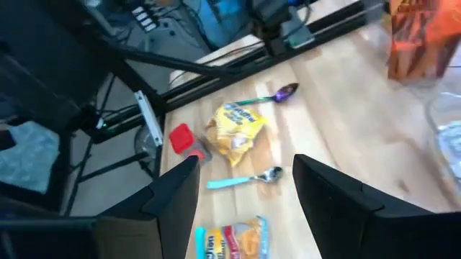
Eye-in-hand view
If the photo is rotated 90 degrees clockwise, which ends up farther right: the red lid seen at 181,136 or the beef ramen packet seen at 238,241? The red lid.
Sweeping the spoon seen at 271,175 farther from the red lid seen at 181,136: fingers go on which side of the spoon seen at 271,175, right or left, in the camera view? Left.
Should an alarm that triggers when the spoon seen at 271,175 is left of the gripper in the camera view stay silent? Yes.
